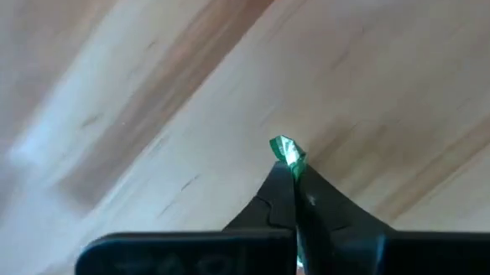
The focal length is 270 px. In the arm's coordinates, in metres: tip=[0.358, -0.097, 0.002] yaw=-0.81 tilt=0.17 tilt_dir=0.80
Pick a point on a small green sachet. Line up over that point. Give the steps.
Small green sachet: at (287, 153)
Spot straight below the gripper: (294, 173)
Gap right in the picture ≈ -0.003 m
Gap up in the picture ≈ 0.010 m
Picture right, in the arm's axes = (cos(yaw), sin(yaw)) = (cos(-0.81), sin(-0.81)) = (0.689, -0.724)
Picture up, in the arm's axes = (-sin(yaw), cos(yaw)) = (0.724, 0.689)
Move = gap right · picture right + gap up · picture up = -0.003 · (0.689, -0.724) + 0.010 · (0.724, 0.689) = (0.005, 0.009) m
New position = tip + move = (0.358, -0.097) + (0.005, 0.009) = (0.363, -0.088) m
Length of the move = √(0.005² + 0.009²) = 0.010 m
Lined up before moving (within 0.02 m)? 0.010 < 0.02, so yes
